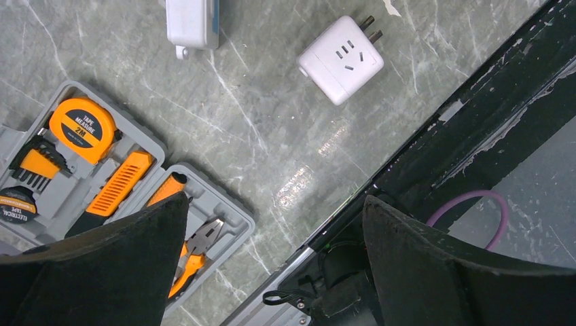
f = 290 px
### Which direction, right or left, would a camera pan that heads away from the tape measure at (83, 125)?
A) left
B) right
B)

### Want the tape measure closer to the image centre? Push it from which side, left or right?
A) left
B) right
A)

